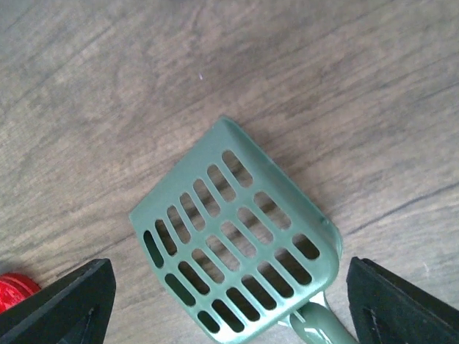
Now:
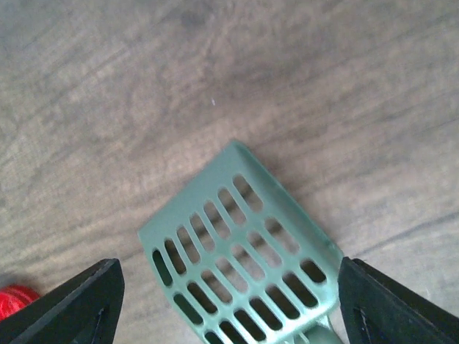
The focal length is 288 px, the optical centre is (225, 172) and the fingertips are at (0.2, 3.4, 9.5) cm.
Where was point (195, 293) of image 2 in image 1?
[187, 273]
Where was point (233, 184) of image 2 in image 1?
[222, 161]
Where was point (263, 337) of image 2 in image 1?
[257, 316]
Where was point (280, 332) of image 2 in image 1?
[275, 311]
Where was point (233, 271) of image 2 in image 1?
[225, 251]
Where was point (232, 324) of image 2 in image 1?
[225, 303]
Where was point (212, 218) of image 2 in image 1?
[203, 198]
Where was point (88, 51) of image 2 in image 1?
[72, 29]
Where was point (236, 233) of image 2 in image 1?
[226, 210]
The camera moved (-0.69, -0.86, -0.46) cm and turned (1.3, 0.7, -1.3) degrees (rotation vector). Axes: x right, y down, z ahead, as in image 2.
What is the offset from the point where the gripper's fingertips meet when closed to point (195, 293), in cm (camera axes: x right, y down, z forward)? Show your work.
In image 1: (187, 273)
Lens distortion: small
With the camera's turn undone = (187, 273) rotated by (-1.3, -0.7, 1.3) degrees = (181, 280)
Shift in x = 181 - 195 = -14 px
Pixels from centre = 181 - 225 = -44 px
Depth = (focal length * move right - pixels from centre * move ahead) / shift = (288 * (-0.69) - (-44) * (-0.46)) / (-14) = (-198.72 - 20.24) / (-14) = -218.96 / (-14) = 15.6 cm
Right of the camera = (x - centre x) * depth / focal length = (195 - 225) * 15.6 / 288 = -1.6 cm
Down from the camera = (y - centre y) * depth / focal length = (293 - 172) * 15.6 / 288 = 6.6 cm
From the fingertips = (right, down, depth) - fingertips = (-1.6, 6.6, 15.6) - (0.2, 3.4, 9.5) = (-1.8, 3.2, 6.1) cm
Between the fingers? no
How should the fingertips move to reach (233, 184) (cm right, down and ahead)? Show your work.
In image 1: (222, 161)
Lens distortion: small
With the camera's turn undone = (222, 161) rotated by (-1.3, -0.7, 1.3) degrees = (219, 167)
Shift in y = 167 - 184 = -17 px
Pixels from centre = 167 - 172 = -5 px
Depth = (focal length * move down - pixels from centre * move ahead) / shift = (288 * (-0.86) - (-5) * (-0.46)) / (-17) = (-247.68 - 2.3) / (-17) = -249.98 / (-17) = 14.7 cm
Right of the camera = (x - centre x) * depth / focal length = (233 - 225) * 14.7 / 288 = 0.4 cm
Down from the camera = (y - centre y) * depth / focal length = (184 - 172) * 14.7 / 288 = 0.6 cm
From the fingertips = (right, down, depth) - fingertips = (0.4, 0.6, 14.7) - (0.2, 3.4, 9.5) = (0.2, -2.8, 5.2) cm
Between the fingers? no
